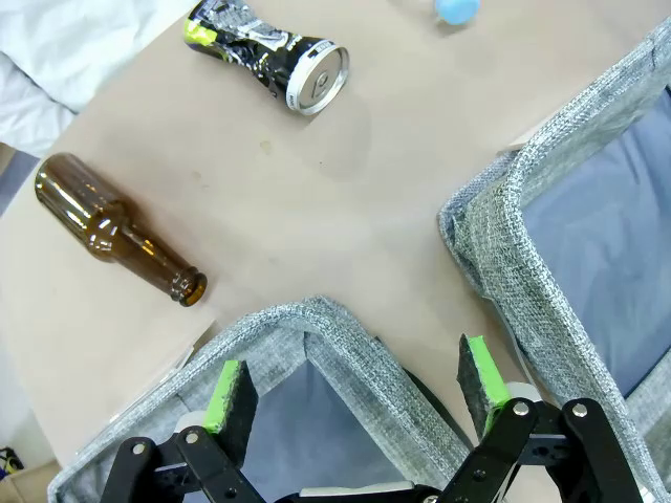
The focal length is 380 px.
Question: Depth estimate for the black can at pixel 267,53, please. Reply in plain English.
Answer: Close to 8.7 inches.

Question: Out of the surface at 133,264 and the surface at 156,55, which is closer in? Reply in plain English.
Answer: The nearer one is the surface at 133,264.

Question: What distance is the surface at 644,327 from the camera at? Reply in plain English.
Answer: The camera is 7.9 inches from the surface at 644,327.

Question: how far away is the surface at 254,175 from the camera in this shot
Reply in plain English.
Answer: It's 10.4 inches away.

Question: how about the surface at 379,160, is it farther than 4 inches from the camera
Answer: Yes

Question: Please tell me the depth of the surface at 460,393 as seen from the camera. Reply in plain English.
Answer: The depth is 9.0 inches.

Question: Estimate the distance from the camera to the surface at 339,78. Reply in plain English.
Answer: The surface at 339,78 sits about 9.9 inches away.

